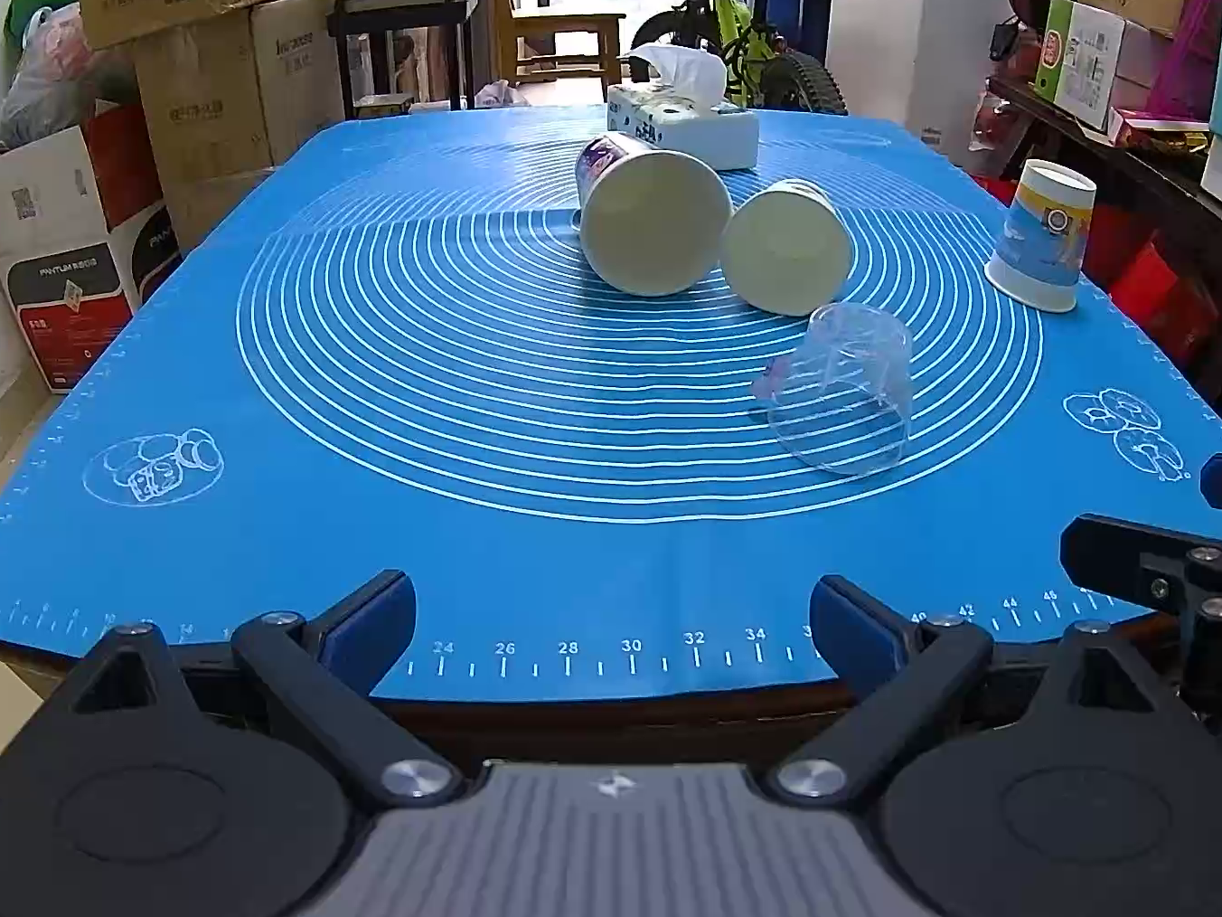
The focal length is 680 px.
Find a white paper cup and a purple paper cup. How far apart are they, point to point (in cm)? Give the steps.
White paper cup: pixel (788, 255), depth: about 33.3 cm
Purple paper cup: pixel (653, 219), depth: about 33.7 cm
Gap across the image: about 7.2 cm
Depth gap = 33.7 - 33.3 = 0.4 cm
Distance = sqrt(gap across the image^2 + depth gap^2) = sqrt(7.2^2 + 0.4^2) = 7.2 cm
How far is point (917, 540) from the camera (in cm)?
23.0
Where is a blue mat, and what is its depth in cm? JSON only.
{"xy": [436, 418], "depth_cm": 28.3}
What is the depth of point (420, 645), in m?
0.20
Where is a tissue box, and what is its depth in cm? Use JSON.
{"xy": [680, 119], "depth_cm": 48.9}
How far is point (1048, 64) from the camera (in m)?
0.94
